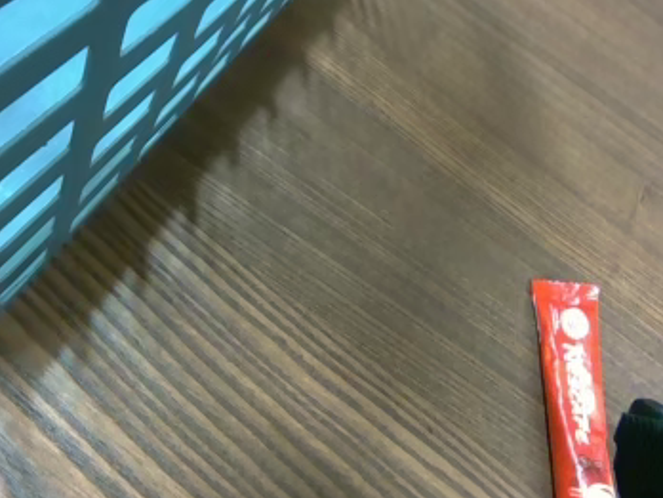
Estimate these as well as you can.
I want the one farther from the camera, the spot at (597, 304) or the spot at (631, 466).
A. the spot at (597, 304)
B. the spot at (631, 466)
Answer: A
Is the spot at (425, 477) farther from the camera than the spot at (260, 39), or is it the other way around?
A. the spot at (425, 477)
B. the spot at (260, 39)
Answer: B
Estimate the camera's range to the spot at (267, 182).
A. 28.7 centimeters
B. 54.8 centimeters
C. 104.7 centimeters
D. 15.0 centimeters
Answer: A
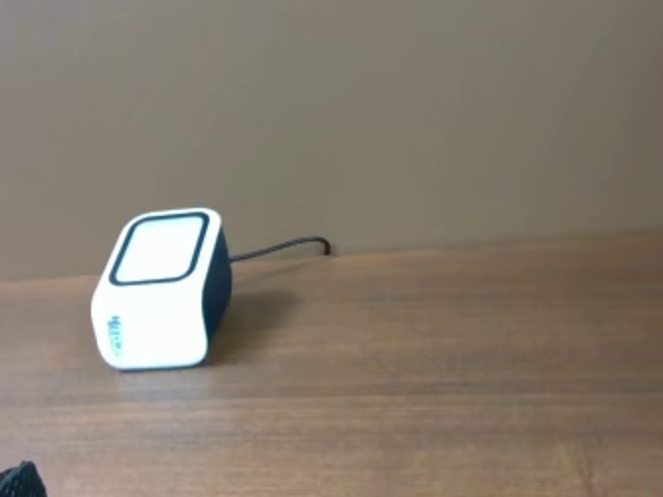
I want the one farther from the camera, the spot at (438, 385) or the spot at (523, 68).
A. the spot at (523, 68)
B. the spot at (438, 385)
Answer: A
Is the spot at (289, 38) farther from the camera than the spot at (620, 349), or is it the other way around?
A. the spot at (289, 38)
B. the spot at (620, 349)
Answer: A
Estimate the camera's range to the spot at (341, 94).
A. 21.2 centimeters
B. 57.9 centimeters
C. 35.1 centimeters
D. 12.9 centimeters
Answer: B
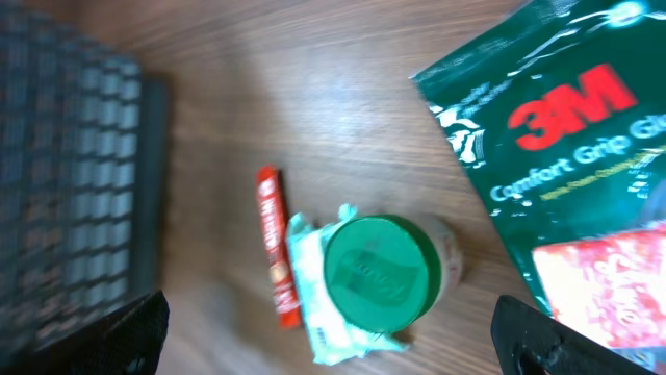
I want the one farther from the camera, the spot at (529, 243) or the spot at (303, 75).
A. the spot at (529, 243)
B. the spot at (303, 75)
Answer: B
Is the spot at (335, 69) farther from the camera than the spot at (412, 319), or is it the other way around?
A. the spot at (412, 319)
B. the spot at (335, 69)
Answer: B
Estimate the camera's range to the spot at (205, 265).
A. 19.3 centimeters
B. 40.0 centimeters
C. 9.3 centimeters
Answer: B
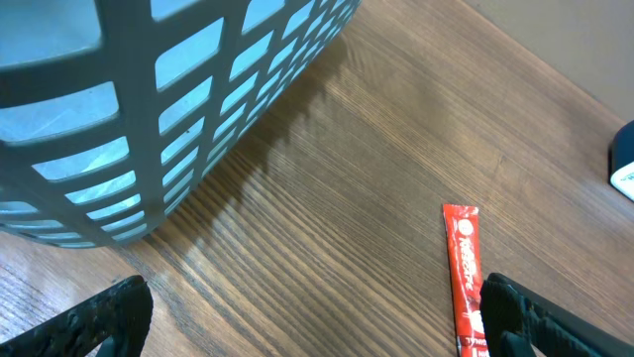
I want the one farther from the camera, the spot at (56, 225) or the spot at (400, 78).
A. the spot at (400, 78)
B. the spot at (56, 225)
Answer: A
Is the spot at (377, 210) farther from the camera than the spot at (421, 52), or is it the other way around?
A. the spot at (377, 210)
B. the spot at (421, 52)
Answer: B
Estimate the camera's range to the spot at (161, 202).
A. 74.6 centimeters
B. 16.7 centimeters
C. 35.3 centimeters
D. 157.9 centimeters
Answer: B
